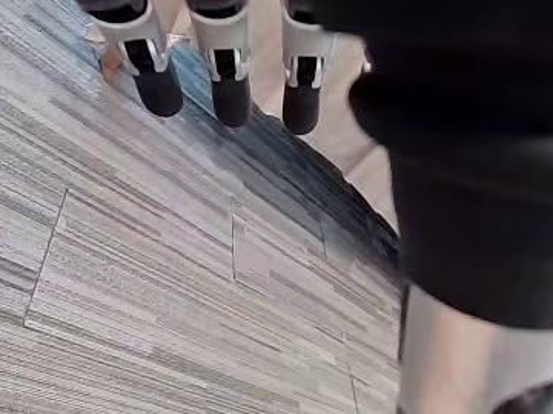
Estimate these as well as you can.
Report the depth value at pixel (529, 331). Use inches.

3.1 inches.

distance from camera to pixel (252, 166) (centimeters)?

151.5 centimeters.

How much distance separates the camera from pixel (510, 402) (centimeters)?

9.0 centimeters.

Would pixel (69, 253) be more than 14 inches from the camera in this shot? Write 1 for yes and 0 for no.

1

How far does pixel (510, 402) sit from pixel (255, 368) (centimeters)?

96.8 centimeters.

